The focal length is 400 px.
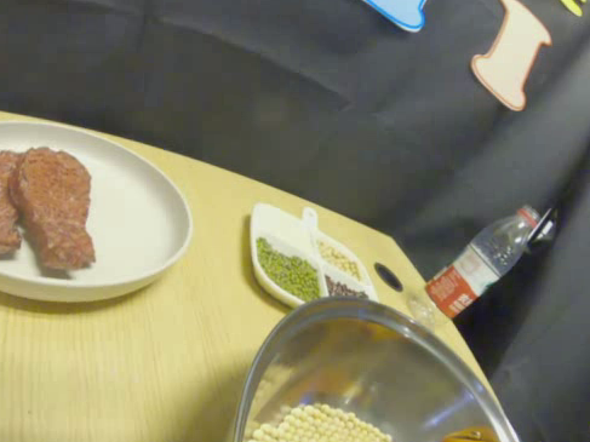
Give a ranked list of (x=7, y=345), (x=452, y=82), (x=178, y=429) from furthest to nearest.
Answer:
(x=452, y=82)
(x=178, y=429)
(x=7, y=345)

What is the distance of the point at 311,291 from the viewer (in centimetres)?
36.7

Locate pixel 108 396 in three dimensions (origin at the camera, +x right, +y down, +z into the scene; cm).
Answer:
(-9.1, 9.9, 15.8)

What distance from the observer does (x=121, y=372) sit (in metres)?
0.18

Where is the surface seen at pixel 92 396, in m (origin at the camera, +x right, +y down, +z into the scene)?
(-0.097, 0.097, 0.152)

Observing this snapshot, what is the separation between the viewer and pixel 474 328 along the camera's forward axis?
855mm

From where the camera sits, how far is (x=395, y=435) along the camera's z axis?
25.9 centimetres

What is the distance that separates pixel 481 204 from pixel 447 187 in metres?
0.15

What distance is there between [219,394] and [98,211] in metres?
0.19

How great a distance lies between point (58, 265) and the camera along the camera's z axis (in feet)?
0.63

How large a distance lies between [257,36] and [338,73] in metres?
0.14

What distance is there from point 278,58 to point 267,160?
18.5 centimetres

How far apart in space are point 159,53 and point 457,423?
0.55 meters

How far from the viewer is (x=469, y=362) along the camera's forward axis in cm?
55.2

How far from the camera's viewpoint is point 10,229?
189mm

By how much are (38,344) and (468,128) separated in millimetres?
830

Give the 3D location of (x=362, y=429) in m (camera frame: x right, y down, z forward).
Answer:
(0.061, 0.167, 0.247)

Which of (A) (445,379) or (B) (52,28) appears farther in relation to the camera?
(B) (52,28)

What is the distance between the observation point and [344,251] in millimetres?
510

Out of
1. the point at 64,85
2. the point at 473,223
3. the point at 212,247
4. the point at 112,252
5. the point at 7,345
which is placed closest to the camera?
the point at 7,345

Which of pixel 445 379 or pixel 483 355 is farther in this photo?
pixel 483 355

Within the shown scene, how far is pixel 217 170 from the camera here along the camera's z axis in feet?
1.75

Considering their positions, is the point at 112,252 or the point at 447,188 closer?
the point at 112,252
